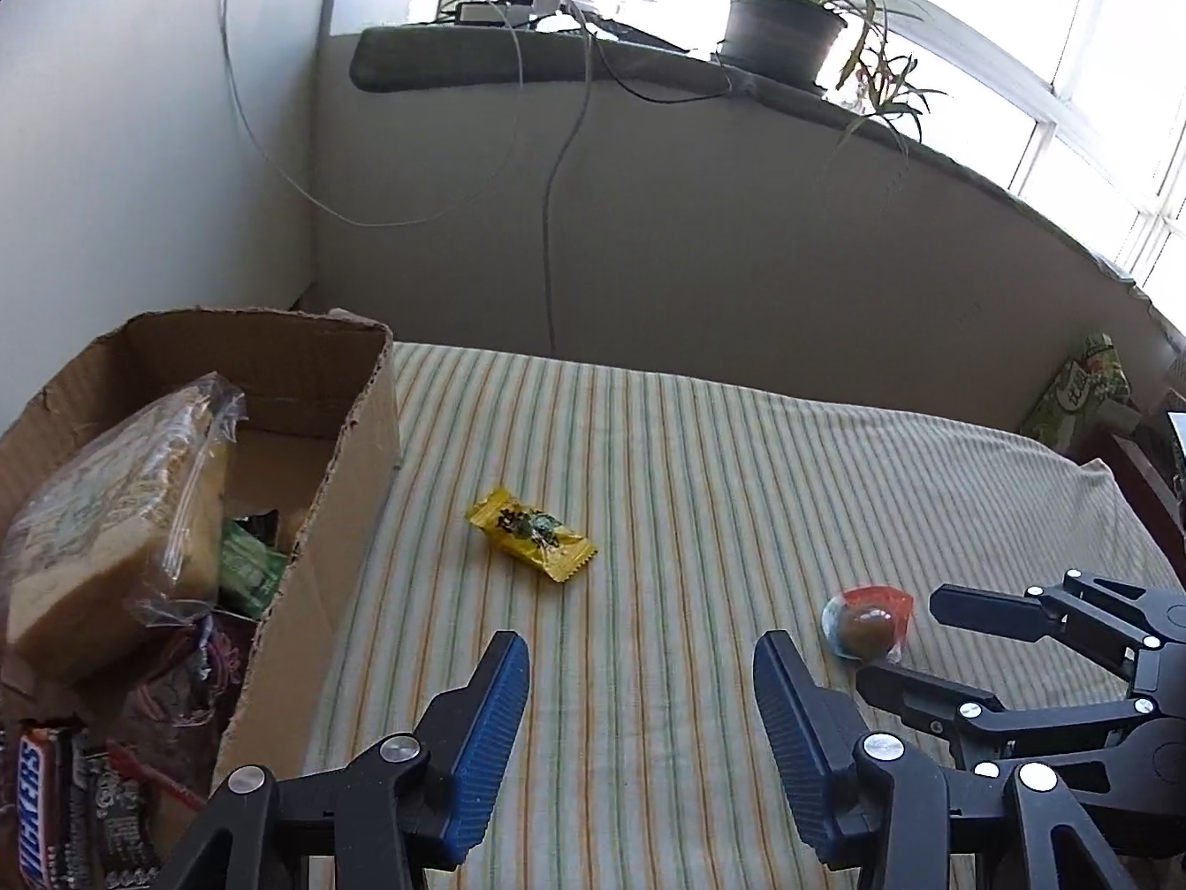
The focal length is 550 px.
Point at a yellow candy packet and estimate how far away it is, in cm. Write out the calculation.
Pixel: (517, 528)
Opposite edges: (476, 503), (582, 565)
Apparent size = √((582 − 476)² + (565 − 503)²) = 123 px
Physical size ≈ 4.8 cm
Depth = focal length × physical size / apparent size = 550 × 4.8 / 123 = 21.5 cm
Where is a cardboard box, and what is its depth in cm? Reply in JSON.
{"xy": [315, 452], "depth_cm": 21.1}
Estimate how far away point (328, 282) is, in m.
0.560
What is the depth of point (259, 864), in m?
0.046
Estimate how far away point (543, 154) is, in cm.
48.6
